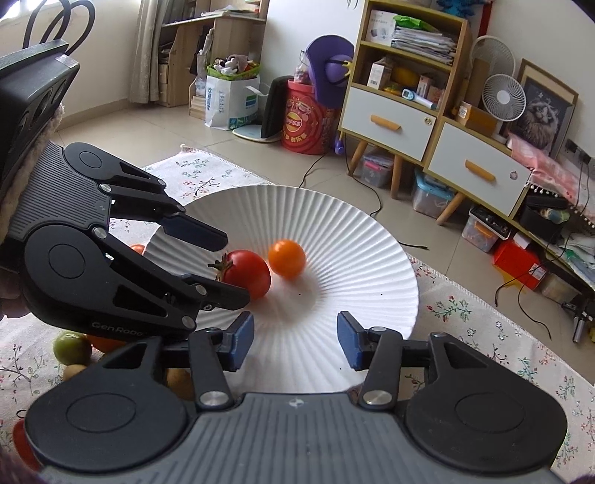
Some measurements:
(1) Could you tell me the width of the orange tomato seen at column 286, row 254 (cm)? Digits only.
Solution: 3.2
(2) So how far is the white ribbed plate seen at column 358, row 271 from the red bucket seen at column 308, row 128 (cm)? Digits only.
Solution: 111.3
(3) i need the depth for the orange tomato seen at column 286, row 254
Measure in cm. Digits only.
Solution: 21.7
